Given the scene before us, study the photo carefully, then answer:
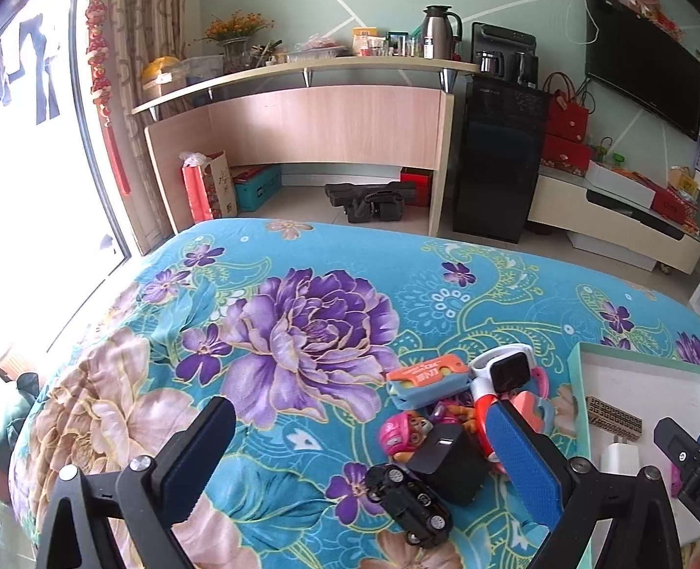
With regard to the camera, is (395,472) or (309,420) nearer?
(395,472)

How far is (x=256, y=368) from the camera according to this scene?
0.268 metres

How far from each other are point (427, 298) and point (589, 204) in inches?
49.02

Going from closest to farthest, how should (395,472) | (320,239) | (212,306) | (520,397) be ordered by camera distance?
1. (395,472)
2. (520,397)
3. (212,306)
4. (320,239)

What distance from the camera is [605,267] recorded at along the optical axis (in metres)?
1.103

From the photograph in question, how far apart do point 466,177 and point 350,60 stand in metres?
0.664

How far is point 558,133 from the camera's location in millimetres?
1023

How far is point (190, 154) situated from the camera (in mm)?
1157

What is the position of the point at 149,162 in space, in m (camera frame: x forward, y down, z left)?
(1.100, -0.594, 0.938)

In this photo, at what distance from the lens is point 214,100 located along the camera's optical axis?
4.464 feet

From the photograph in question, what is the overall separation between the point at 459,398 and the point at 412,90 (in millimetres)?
1280

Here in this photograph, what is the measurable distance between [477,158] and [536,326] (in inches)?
38.85

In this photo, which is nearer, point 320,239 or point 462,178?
point 320,239

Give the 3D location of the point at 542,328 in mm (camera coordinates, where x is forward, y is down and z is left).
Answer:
(291, 46, -219)

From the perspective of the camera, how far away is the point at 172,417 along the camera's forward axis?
22.2 centimetres

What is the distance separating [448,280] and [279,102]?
1337 millimetres

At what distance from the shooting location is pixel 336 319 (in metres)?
0.316

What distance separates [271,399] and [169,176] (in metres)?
1.352

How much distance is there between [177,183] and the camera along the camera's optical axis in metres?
1.218

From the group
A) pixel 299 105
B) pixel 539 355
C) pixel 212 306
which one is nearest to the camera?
pixel 539 355

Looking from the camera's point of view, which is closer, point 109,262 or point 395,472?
point 395,472

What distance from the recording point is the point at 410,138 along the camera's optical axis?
4.051 ft

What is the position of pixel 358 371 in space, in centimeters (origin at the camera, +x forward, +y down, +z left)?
(26.6, 7.9, -0.8)
